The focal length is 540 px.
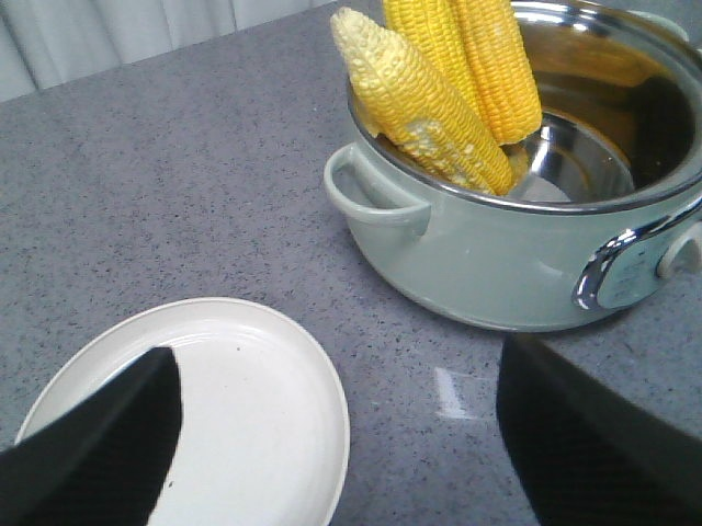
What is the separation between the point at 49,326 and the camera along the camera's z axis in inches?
16.08

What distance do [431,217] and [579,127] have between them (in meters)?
0.211

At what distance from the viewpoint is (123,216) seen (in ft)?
1.589

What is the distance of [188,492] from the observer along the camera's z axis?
12.62 inches

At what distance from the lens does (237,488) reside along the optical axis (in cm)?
32.2

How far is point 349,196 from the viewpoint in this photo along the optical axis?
1.181ft

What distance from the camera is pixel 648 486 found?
0.066 meters

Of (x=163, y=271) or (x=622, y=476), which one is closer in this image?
(x=622, y=476)

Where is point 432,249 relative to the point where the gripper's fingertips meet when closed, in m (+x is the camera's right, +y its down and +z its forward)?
(0.057, -0.023, 0.210)

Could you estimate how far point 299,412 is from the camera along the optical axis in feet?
1.139

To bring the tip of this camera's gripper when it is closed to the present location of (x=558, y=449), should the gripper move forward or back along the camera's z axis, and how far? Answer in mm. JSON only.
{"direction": "back", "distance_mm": 30}

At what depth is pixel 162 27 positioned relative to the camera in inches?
25.58

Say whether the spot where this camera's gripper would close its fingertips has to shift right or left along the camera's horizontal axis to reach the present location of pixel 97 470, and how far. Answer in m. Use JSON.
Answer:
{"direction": "left", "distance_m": 0.034}

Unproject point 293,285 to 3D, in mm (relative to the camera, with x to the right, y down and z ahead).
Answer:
(-36, 37, 427)

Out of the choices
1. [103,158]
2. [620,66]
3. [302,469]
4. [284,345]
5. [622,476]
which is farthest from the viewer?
[103,158]

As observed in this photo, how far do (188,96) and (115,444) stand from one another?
0.570 m

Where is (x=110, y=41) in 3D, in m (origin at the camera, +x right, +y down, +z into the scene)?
(-0.264, -0.228, 0.632)

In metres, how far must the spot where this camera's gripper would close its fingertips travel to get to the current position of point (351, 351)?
0.271

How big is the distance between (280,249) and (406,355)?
0.460 feet

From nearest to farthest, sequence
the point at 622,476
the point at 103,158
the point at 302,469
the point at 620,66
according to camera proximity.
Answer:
1. the point at 622,476
2. the point at 302,469
3. the point at 620,66
4. the point at 103,158

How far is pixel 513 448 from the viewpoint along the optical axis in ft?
0.358

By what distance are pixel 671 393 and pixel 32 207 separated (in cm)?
53.0

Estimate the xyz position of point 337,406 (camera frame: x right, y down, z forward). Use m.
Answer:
(-0.001, 0.103, 0.334)

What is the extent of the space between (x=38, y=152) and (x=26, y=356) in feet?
0.802

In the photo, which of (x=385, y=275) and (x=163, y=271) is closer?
(x=385, y=275)

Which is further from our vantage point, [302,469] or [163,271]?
[163,271]
